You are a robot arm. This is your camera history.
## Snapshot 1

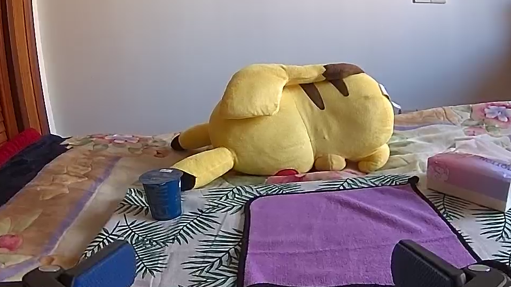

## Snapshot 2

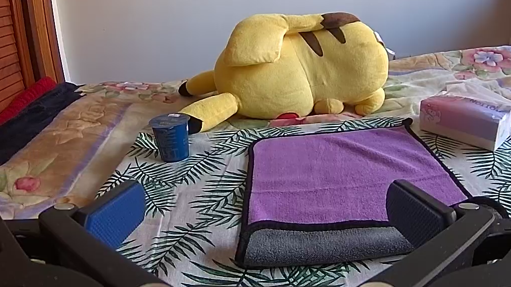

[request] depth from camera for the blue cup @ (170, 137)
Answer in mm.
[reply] 579 mm
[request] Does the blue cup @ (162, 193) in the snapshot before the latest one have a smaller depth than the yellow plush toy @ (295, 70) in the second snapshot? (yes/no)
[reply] Yes
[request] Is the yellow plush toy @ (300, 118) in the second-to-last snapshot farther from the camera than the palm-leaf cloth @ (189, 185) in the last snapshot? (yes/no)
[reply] Yes
